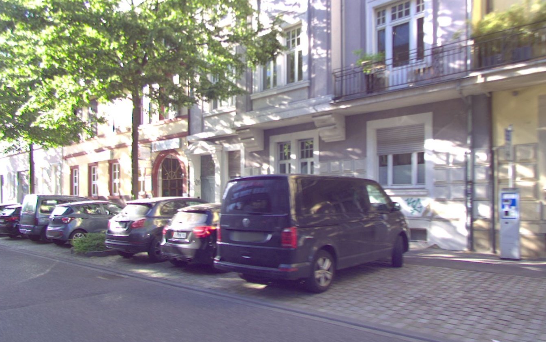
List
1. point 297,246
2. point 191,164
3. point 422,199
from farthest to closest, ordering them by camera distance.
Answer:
point 191,164
point 422,199
point 297,246

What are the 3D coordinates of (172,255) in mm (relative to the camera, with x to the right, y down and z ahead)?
(-2130, 1741, 8465)

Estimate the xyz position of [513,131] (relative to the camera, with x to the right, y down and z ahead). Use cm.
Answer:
(580, -91, 993)

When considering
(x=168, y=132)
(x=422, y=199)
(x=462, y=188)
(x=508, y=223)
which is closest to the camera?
(x=508, y=223)

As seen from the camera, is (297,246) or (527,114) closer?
(297,246)

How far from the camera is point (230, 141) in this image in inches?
684

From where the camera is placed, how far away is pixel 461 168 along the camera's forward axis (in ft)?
36.6

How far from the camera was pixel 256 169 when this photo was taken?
1622cm

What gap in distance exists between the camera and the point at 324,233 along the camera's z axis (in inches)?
257

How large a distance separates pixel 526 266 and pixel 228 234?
6.80 meters

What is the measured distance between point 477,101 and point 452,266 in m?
4.61

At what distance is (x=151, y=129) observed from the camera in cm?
2127

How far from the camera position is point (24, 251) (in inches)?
529

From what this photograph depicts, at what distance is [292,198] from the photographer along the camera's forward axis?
6.18 metres

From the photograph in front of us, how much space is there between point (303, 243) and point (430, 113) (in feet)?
24.5

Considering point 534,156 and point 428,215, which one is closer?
point 534,156

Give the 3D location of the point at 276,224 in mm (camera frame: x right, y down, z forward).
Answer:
(47, 810, 6221)

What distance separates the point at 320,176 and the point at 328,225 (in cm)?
766

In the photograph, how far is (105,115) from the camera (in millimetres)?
24721

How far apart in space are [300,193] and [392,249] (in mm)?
3130

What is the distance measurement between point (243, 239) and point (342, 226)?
173 centimetres

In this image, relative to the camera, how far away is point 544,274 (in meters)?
7.88

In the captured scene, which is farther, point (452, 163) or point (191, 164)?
point (191, 164)
